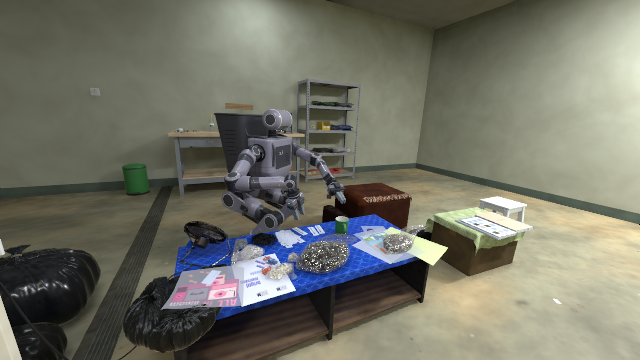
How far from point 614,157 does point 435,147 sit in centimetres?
248.3

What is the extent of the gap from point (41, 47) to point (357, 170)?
459.3cm

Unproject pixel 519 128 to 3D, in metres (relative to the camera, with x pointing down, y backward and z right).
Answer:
(-0.790, -3.713, 3.061)

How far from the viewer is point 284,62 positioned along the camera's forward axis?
3793 mm

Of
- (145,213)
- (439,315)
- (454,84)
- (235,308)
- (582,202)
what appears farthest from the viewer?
(454,84)

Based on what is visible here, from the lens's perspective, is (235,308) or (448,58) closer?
(235,308)

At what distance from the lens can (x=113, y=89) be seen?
2.99 metres

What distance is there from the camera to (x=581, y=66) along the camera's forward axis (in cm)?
306.7

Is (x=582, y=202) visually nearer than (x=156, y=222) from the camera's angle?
No

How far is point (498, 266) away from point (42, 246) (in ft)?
11.34

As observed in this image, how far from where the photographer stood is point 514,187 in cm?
382.1

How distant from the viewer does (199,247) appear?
1122 millimetres

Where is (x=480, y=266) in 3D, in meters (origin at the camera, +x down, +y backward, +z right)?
(0.608, -1.702, 1.129)

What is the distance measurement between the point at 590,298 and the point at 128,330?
241.6 cm

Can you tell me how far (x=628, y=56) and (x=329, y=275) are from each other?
422.7cm

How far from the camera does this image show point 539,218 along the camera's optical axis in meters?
2.81

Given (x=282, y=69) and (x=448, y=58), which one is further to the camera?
(x=448, y=58)

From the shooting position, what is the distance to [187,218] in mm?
2449

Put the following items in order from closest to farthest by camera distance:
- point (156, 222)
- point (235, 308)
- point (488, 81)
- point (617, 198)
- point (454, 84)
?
point (235, 308) → point (156, 222) → point (617, 198) → point (488, 81) → point (454, 84)

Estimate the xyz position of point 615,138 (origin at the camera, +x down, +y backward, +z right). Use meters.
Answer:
(-0.490, -2.859, 3.492)

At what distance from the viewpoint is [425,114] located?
523.7cm

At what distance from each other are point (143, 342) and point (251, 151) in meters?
0.98

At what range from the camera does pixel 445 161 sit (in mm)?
4889
